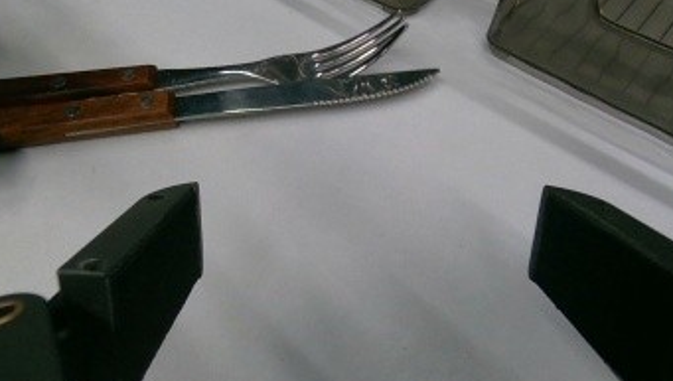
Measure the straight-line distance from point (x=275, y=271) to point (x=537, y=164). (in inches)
4.0
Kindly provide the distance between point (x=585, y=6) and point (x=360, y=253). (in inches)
4.8
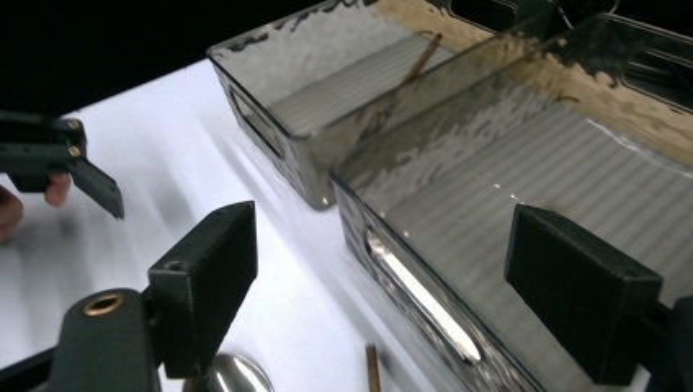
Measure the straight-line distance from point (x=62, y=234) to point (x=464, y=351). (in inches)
12.5
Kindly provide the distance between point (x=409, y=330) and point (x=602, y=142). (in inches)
8.8
